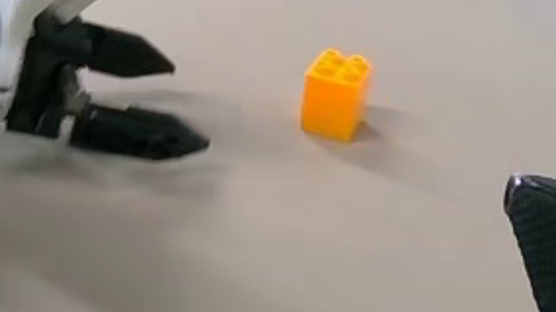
width across the orange-yellow cube: 1.4 inches
the orange-yellow cube camera range: 16.4 inches
